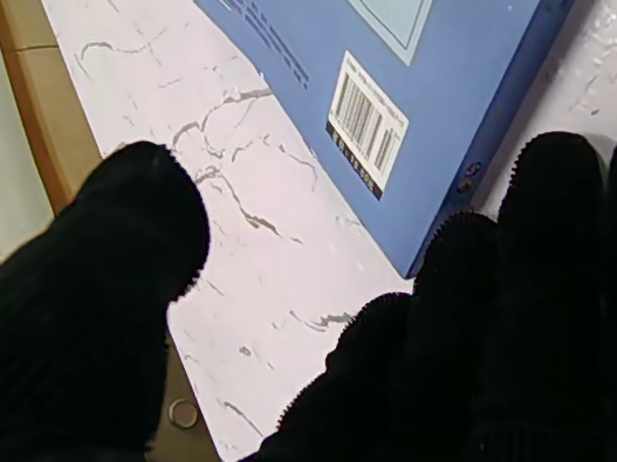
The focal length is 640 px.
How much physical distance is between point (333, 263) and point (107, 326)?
5.93 inches

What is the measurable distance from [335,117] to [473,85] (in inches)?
2.11

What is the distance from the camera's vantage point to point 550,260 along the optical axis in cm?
9.0

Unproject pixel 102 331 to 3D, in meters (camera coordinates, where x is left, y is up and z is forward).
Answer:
(0.021, -0.010, 0.071)

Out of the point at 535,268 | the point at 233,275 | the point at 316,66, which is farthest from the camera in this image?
the point at 233,275

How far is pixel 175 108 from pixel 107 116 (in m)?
0.164

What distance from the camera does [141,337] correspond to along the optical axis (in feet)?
0.242

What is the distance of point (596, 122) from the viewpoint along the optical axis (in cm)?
11.3

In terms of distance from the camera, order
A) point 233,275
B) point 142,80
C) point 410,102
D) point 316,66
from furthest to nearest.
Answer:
1. point 142,80
2. point 233,275
3. point 316,66
4. point 410,102

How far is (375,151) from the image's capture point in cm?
16.2

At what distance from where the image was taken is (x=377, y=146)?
0.160 meters

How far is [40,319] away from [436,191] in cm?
9.6

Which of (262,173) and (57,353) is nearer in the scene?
(57,353)

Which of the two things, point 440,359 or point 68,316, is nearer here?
point 68,316

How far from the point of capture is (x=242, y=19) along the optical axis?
8.16 inches

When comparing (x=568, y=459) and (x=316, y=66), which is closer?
(x=568, y=459)

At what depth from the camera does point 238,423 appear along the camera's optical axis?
354 mm

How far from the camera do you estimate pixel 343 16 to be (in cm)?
16.0

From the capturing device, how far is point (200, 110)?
0.302m

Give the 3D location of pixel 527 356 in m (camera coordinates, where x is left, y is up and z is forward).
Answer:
(-0.029, -0.017, 0.084)

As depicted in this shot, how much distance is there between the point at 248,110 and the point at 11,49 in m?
0.698

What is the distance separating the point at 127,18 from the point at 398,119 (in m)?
0.273

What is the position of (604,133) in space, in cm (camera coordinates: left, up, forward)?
(-5.5, 1.8, 11.1)
